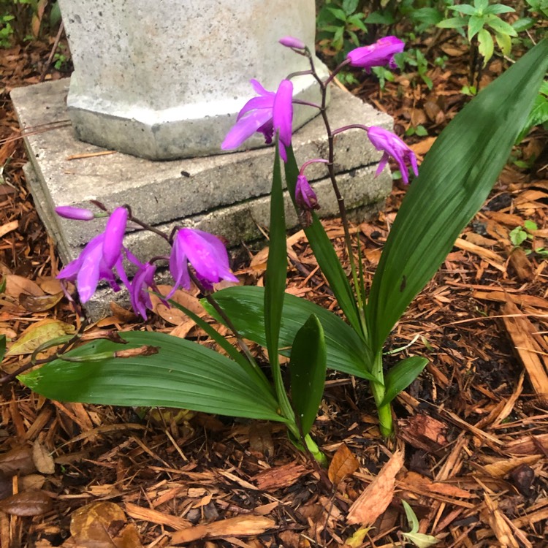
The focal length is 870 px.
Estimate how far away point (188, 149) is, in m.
0.990
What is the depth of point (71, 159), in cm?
100.6
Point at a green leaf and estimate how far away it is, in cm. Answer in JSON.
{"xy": [154, 378], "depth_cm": 72.9}
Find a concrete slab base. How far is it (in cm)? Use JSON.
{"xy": [183, 181], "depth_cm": 96.6}
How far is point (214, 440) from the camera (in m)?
0.835
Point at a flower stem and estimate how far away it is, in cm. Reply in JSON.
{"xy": [335, 180], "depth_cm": 73.4}
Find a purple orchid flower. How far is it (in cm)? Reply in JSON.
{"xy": [99, 259], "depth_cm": 63.7}
